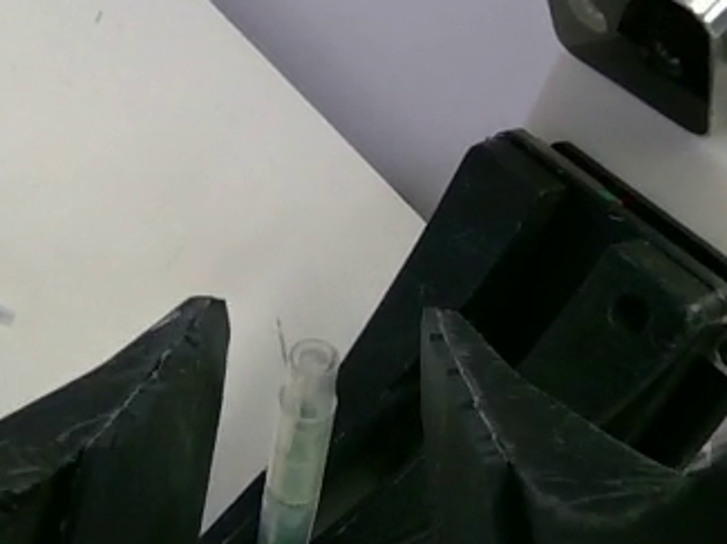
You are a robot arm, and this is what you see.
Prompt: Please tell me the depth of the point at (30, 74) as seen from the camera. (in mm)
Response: 563 mm from the camera.

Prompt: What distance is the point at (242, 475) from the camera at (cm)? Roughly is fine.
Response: Somewhere near 51 cm.

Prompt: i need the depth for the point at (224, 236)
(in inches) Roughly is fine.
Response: Somewhere near 24 in.

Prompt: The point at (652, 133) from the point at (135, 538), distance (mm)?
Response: 129 mm

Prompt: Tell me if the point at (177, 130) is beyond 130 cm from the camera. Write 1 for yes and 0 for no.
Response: 0

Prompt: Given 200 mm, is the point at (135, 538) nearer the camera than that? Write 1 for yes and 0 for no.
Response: 1

